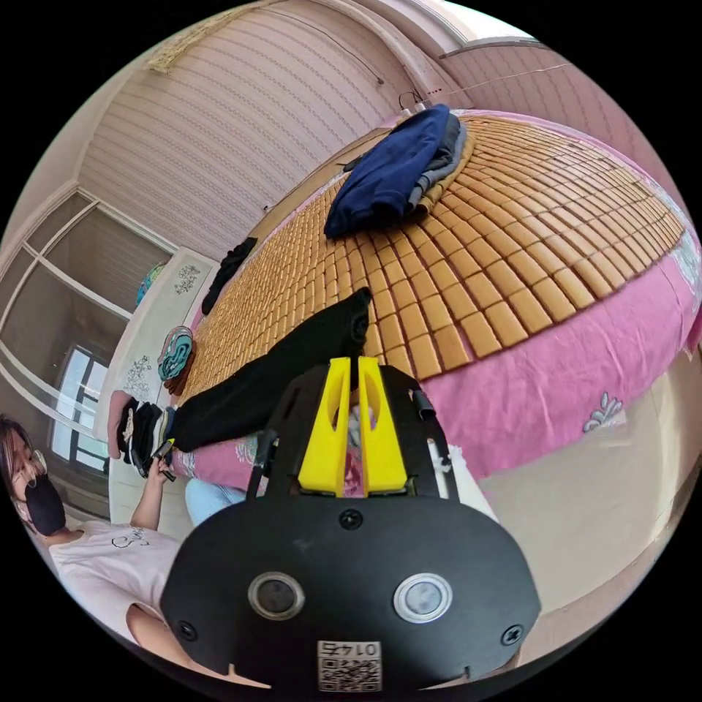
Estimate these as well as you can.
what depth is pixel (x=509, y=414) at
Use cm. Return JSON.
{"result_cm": 11.9}
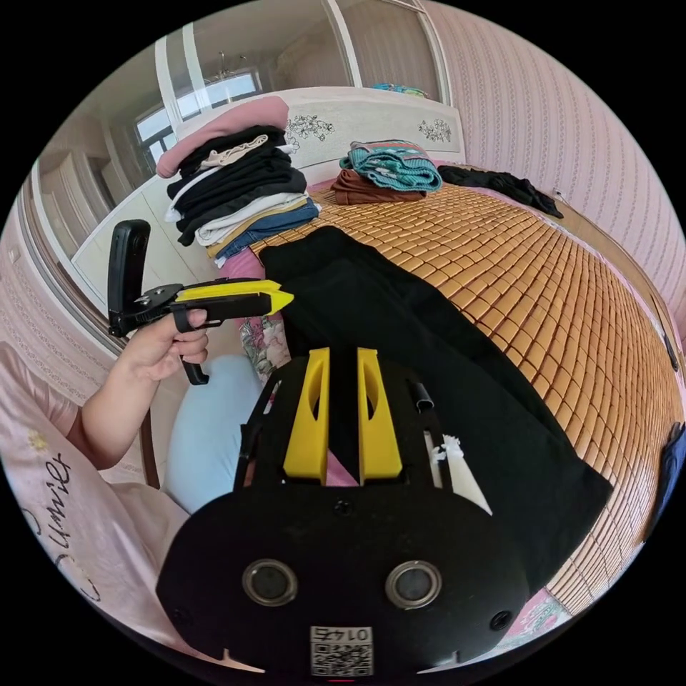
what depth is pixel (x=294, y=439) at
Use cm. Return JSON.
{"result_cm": 6.7}
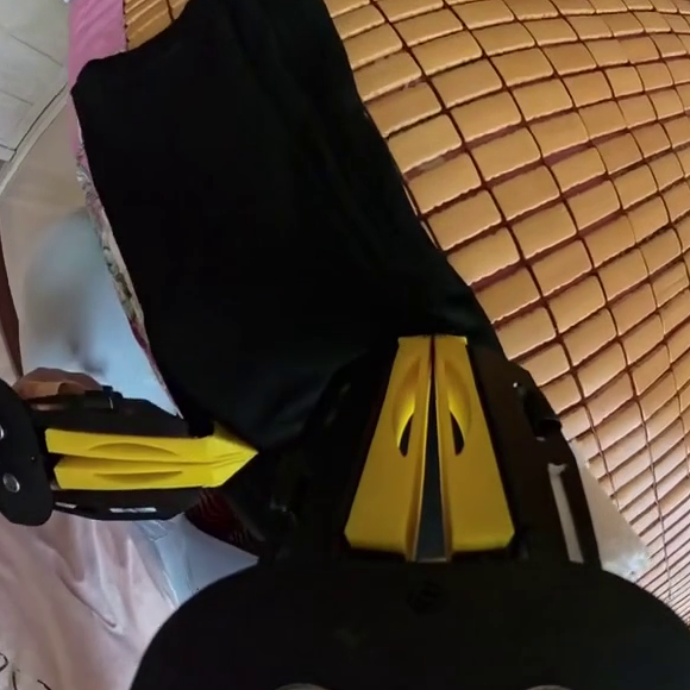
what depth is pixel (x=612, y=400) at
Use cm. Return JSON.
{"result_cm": 17.2}
